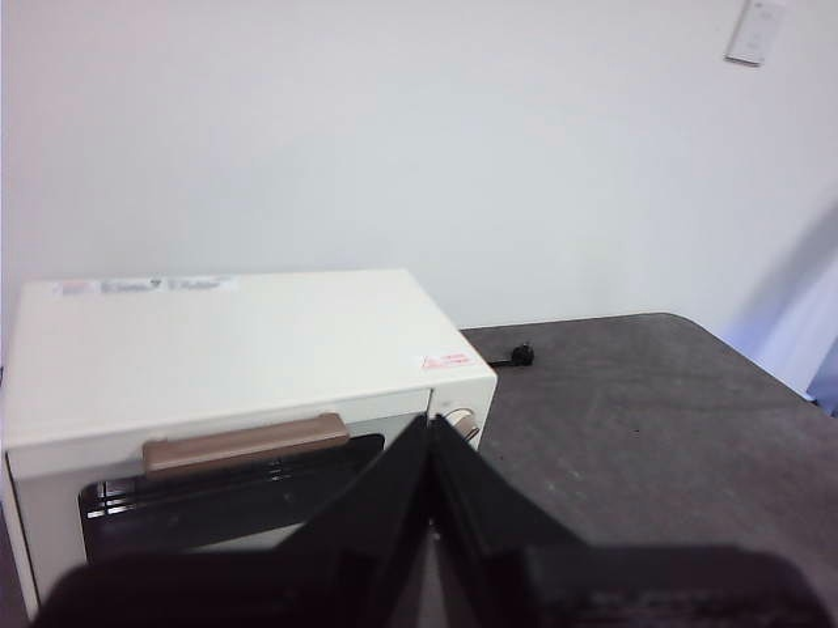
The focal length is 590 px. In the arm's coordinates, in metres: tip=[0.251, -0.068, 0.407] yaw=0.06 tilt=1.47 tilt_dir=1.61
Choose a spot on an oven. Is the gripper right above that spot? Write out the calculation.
Oven: pixel (237, 394)
Where the gripper would land: below the picture
Gap right in the picture ≈ -0.108 m
Gap up in the picture ≈ 0.258 m
Picture right, in the arm's axes = (cos(yaw), sin(yaw)) = (cos(0.06), sin(0.06)) = (0.998, 0.060)
Picture up, in the arm's axes = (-sin(yaw), cos(yaw)) = (-0.060, 0.998)
Move = gap right × picture right + gap up × picture up = -0.108 × (0.998, 0.060) + 0.258 × (-0.060, 0.998) = (-0.123, 0.251) m
Goal = tip + move = (0.251, -0.068) + (-0.123, 0.251) = (0.128, 0.183) m
Distance to move = √((-0.123)² + 0.251²) = 0.280 m
Lined up (within 0.02 m)? 0.280 ≥ 0.02, so no
